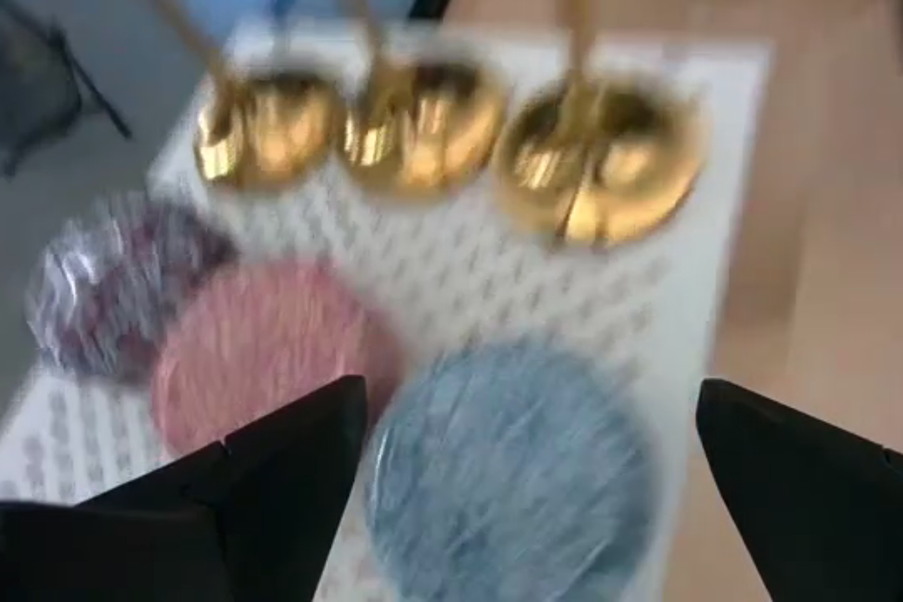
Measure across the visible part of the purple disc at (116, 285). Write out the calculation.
Real size ≈ 5.7 cm
Opposite edges: (59, 366), (176, 203)
Apparent size = √((176 - 59)² + (366 - 203)²) = 201 px
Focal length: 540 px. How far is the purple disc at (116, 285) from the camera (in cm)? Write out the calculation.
Distance = focal length · real size / apparent size = 540 · 5.7 / 201 = 15.3 cm
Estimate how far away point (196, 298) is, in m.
0.146
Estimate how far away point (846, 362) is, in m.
0.280
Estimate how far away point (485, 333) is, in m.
0.168
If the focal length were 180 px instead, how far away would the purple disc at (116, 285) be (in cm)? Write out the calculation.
Distance = focal length · real size / apparent size = 180 · 5.7 / 201 = 5.1 cm
